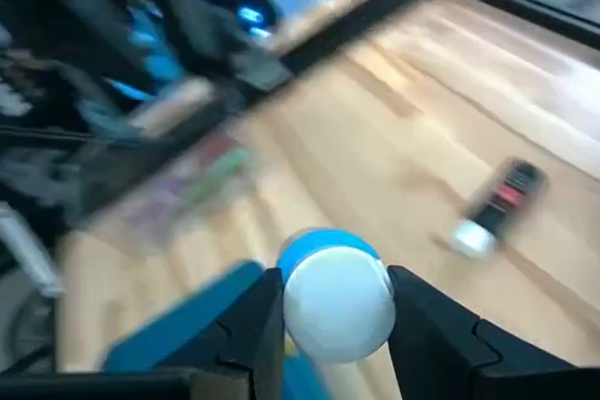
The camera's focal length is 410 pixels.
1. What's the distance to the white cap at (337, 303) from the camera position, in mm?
94 millimeters
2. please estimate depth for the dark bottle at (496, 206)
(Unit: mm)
357 millimeters
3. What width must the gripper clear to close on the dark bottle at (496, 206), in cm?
3.0 centimeters
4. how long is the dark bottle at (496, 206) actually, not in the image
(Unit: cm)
10.3 centimeters
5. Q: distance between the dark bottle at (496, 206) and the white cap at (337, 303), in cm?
31.0 centimeters
